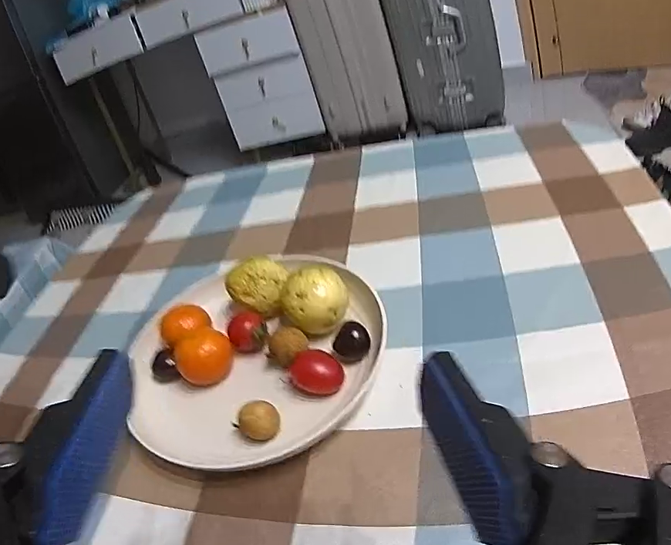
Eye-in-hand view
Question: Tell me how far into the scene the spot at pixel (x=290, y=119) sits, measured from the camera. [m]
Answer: It's 1.65 meters away.

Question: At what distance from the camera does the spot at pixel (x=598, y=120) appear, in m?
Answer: Looks like 1.47 meters.

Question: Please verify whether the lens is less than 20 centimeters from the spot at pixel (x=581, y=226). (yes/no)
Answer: no

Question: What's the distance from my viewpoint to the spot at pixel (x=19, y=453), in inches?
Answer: The camera is 3 inches from the spot at pixel (x=19, y=453).

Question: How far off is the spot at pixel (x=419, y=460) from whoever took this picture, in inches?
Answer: That's 10 inches.

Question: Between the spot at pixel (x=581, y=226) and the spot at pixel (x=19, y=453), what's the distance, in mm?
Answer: Close to 414 millimeters.

